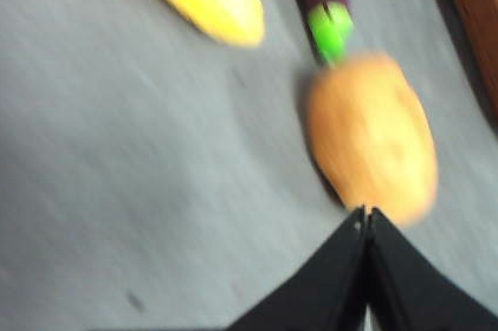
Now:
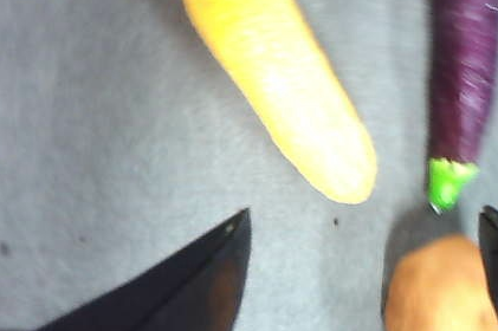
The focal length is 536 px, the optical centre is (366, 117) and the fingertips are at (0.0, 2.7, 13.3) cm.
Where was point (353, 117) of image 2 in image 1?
out of view
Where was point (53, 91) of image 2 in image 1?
out of view
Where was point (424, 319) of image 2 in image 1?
[351, 111]
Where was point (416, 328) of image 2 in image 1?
[347, 122]
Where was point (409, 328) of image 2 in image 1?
[340, 129]
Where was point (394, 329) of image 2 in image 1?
[326, 149]
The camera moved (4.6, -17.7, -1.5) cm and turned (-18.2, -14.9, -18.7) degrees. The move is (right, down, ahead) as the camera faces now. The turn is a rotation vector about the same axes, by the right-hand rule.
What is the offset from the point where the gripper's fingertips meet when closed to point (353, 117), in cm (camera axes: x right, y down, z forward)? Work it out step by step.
Match in image 1: out of view, so can't triangulate
Depth by eye ≈ 25.8 cm
Right of the camera = (x - centre x) · depth / focal length = (353 - 366) · 25.8 / 536 = -0.6 cm
Down from the camera = (y - centre y) · depth / focal length = (117 - 117) · 25.8 / 536 = 0.0 cm
From the fingertips = (right, down, depth) - fingertips = (-0.6, 0.0, 25.8) - (0.0, 2.7, 13.3) = (-0.6, -2.7, 12.5) cm
If I closed now, would that point be between the fingertips? no
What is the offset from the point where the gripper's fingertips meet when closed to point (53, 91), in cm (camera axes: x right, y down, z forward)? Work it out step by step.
Match in image 1: out of view, so can't triangulate
Depth by eye ≈ 23.0 cm
Right of the camera = (x - centre x) · depth / focal length = (53 - 366) · 23.0 / 536 = -13.4 cm
Down from the camera = (y - centre y) · depth / focal length = (91 - 117) · 23.0 / 536 = -1.1 cm
From the fingertips = (right, down, depth) - fingertips = (-13.4, -1.1, 23.0) - (0.0, 2.7, 13.3) = (-13.4, -3.8, 9.7) cm
If I closed now, would that point be between the fingertips? no
